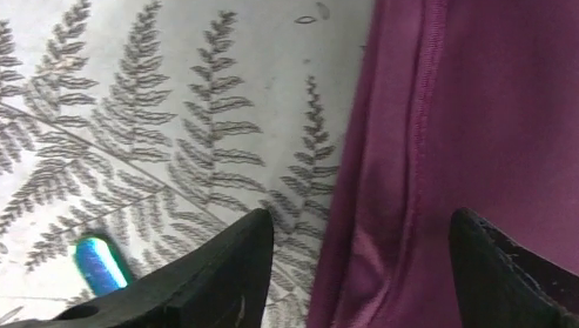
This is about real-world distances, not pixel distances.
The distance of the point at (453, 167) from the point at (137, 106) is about 4 in.
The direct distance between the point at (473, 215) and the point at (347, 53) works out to 2 in.
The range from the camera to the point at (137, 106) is 6 in.
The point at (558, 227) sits 6 in from the camera.
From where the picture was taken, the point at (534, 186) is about 6 in away.
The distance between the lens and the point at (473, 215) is 5 in.
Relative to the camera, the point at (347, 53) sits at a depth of 6 in.
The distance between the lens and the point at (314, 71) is 6 in.
